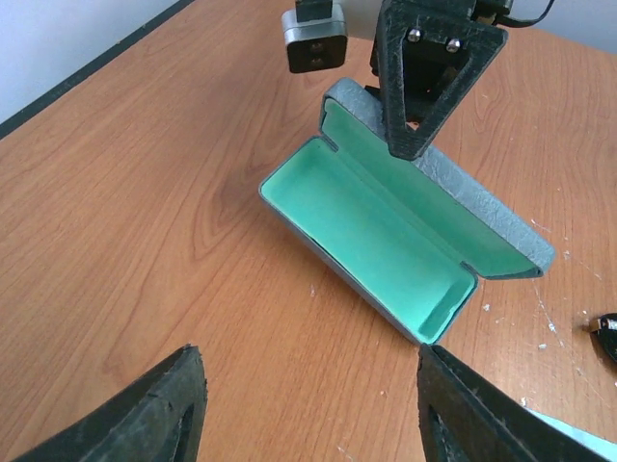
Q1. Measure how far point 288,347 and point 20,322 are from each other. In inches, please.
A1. Around 6.6 inches, point to point.

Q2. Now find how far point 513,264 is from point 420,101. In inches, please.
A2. My estimate is 4.3 inches.

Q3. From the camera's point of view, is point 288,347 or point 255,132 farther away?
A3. That would be point 255,132.

